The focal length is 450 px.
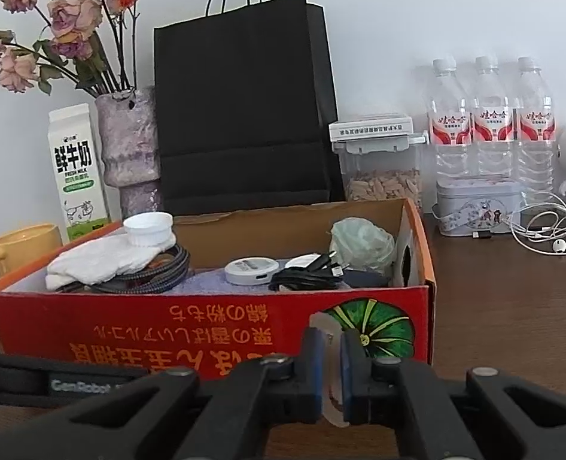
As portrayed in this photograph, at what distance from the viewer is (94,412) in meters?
0.072

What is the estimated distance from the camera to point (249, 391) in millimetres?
83

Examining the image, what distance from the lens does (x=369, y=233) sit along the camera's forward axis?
392 mm

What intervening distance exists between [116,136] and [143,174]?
7.3cm

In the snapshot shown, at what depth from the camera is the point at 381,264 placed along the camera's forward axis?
0.390 m

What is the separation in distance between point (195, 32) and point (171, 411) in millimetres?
617

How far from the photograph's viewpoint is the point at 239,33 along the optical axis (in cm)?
57.1

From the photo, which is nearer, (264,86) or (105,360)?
(105,360)

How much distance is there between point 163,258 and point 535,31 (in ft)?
1.946

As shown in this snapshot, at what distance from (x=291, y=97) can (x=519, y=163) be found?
12.88 inches

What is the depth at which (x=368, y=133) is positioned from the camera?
50.0 cm

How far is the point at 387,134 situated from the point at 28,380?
442mm

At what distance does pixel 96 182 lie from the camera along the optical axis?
0.656m

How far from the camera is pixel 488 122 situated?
0.548m

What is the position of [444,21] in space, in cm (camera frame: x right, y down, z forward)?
(23.2, -31.0, 57.6)

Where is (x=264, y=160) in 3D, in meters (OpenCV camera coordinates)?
(-0.026, -0.094, 0.598)

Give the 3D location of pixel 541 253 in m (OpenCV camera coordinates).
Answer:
(0.275, 0.025, 0.418)

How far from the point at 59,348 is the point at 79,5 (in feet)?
1.599

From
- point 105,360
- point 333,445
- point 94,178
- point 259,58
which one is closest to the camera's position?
point 333,445

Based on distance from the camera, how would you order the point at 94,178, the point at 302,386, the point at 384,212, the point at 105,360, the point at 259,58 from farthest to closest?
the point at 94,178, the point at 259,58, the point at 384,212, the point at 105,360, the point at 302,386

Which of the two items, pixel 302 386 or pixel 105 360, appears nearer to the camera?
pixel 302 386

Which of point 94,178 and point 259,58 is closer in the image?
point 259,58

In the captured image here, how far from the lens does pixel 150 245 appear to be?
344 mm
